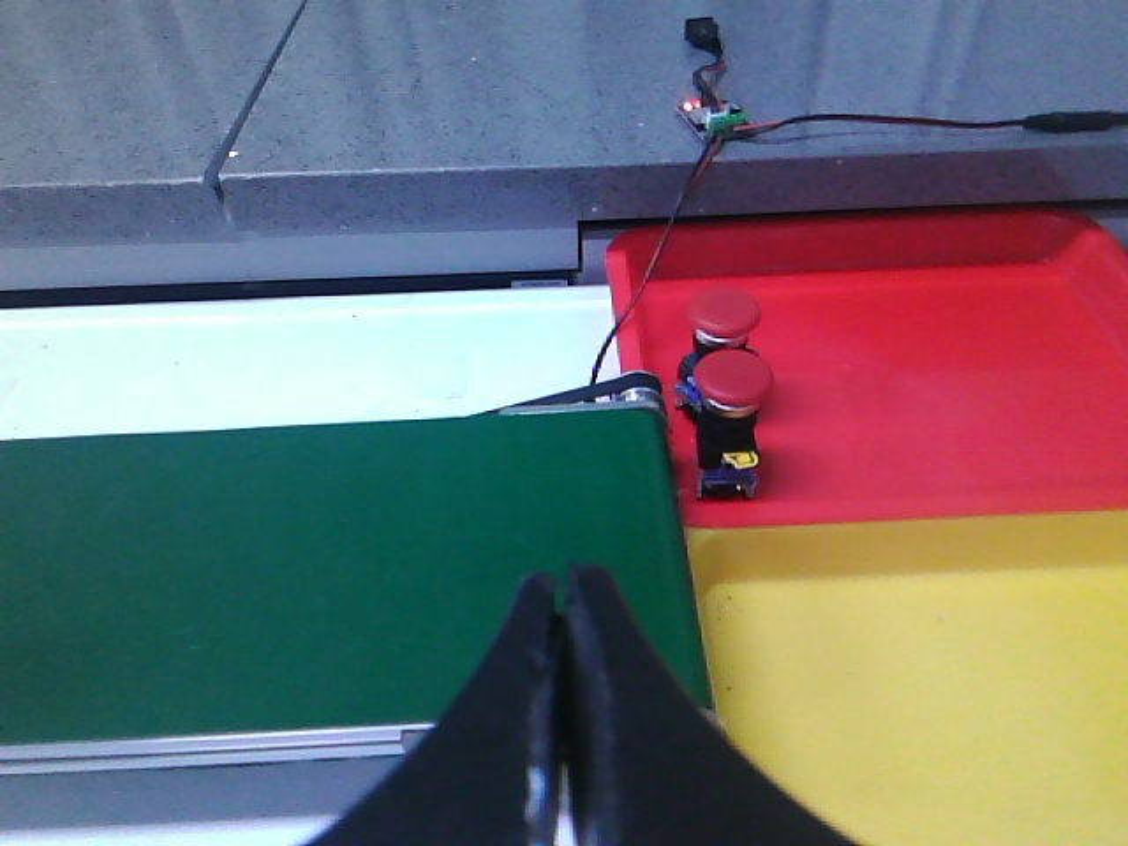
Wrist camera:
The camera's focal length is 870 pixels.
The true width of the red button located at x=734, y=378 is 3.6 cm.
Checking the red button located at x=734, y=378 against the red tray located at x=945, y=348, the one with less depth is the red button.
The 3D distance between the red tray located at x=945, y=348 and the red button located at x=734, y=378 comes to 20.1 cm.
